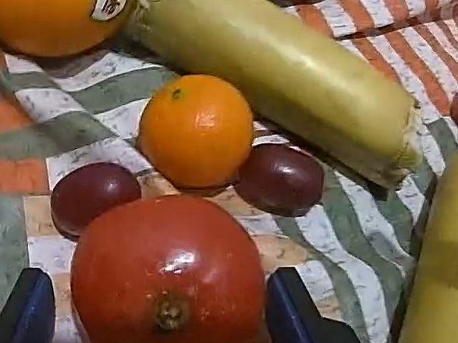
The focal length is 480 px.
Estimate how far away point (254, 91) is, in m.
0.16
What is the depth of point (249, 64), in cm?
15.5
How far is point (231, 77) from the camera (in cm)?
16.0
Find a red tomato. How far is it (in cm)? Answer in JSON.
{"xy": [167, 278], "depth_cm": 9.6}
